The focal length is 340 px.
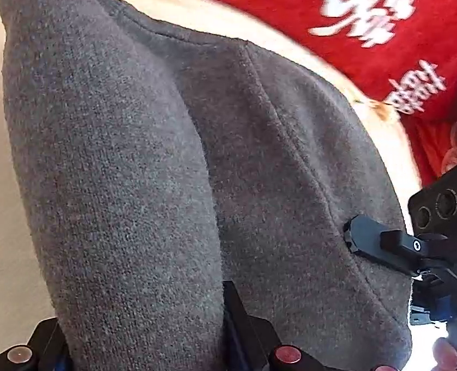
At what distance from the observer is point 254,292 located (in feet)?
0.47

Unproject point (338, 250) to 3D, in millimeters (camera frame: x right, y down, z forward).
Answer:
(57, 32, 164)

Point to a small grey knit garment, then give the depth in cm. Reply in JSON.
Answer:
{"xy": [131, 186], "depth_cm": 8.5}

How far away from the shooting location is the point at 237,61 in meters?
0.18

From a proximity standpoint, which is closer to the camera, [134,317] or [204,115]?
[134,317]

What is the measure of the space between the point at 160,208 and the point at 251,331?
0.144ft

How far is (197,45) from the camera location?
0.571 ft

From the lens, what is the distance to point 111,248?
0.08m

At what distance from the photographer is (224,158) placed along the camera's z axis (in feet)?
0.52

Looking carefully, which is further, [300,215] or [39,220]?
[300,215]

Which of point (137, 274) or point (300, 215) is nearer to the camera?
point (137, 274)

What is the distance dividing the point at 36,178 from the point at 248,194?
0.326 feet

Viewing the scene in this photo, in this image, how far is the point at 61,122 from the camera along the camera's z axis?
8.1 cm

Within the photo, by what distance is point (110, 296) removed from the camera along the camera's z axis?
76 millimetres

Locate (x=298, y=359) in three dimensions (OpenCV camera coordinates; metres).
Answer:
(0.020, 0.043, 0.076)

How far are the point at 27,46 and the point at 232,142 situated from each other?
0.10m

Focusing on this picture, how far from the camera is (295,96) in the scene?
0.620 feet

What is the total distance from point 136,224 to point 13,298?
14.6 cm
